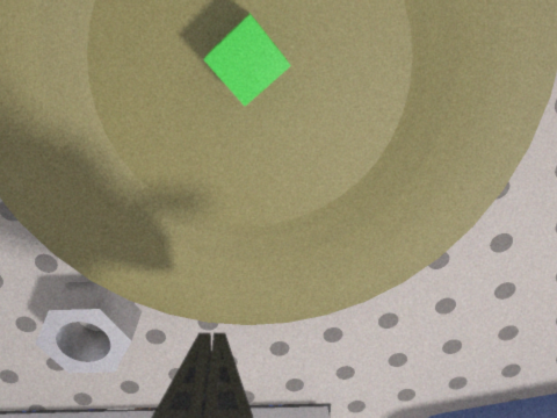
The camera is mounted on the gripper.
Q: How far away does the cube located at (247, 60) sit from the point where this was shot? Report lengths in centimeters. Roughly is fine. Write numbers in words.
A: thirteen centimetres
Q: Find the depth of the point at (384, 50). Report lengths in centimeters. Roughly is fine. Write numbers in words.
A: fifteen centimetres
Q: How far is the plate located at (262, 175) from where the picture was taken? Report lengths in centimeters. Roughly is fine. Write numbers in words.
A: seventeen centimetres
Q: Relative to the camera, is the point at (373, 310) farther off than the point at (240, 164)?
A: yes
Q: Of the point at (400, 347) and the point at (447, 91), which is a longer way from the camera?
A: the point at (400, 347)
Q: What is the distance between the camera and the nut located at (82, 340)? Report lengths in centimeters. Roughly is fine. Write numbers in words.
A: twenty centimetres
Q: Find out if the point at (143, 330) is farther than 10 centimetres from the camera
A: yes
